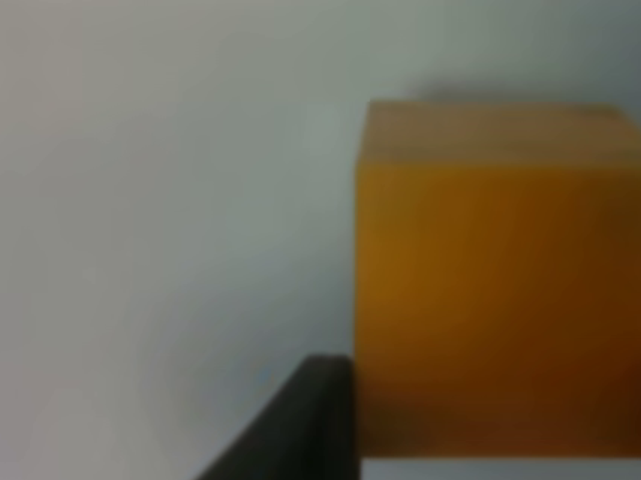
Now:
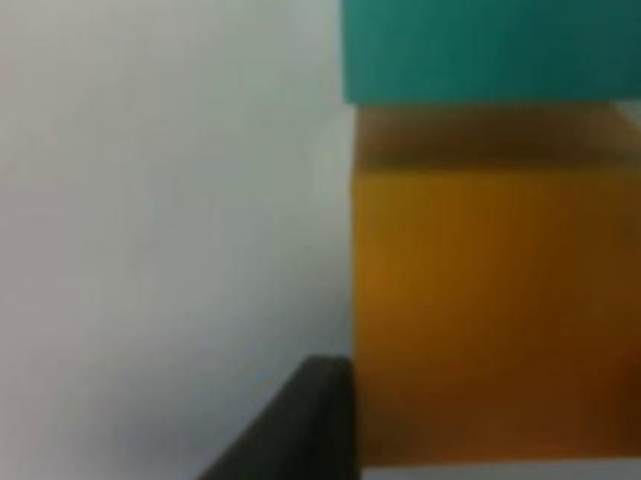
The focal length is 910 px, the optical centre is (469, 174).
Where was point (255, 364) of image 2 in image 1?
[473, 58]
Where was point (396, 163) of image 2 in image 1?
moved
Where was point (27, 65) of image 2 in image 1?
out of view
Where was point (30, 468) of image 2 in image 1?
[285, 153]
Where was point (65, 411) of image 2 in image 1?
[315, 100]
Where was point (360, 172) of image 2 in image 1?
moved
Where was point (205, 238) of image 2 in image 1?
out of view
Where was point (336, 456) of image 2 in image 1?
on the gripper
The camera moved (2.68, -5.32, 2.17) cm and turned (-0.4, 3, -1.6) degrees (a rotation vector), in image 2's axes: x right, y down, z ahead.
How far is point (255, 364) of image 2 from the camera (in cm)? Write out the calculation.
Same point in image 1: (473, 58)
Lens distortion: small
Corrected for the turn = (473, 58) rotated by (0.4, -3, 1.6) degrees = (429, 51)
Parallax in y = 51 - 364 = -313 px
Pixels from centre = 51 - 174 = -123 px
Depth = (focal length * move down - pixels from centre * move ahead) / parallax = (910 * (-5.32) - (-123) * 2.17) / (-313) = (-4841.2 - (-266.91)) / (-313) = -4574.29 / (-313) = 14.6 cm
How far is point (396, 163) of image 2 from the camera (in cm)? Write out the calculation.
Same point in image 1: it moved, so can't triangulate
Depth: about 10.4 cm
